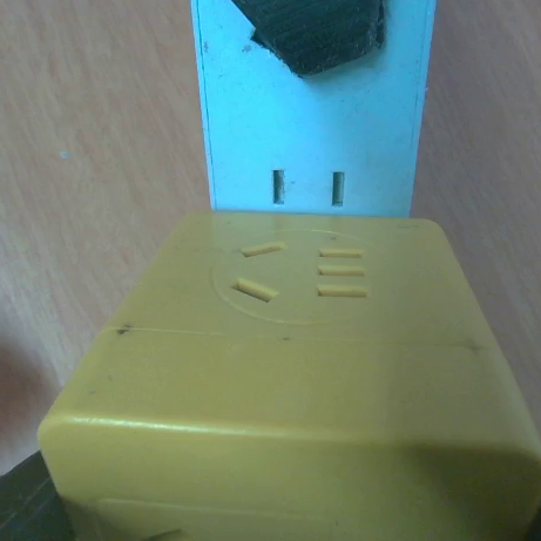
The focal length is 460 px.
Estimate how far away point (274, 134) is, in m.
0.092
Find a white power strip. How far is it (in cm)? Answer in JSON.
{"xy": [325, 142], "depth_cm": 9.3}
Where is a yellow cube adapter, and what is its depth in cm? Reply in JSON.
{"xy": [299, 379], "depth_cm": 5.8}
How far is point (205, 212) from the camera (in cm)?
9.7
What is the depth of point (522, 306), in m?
0.250
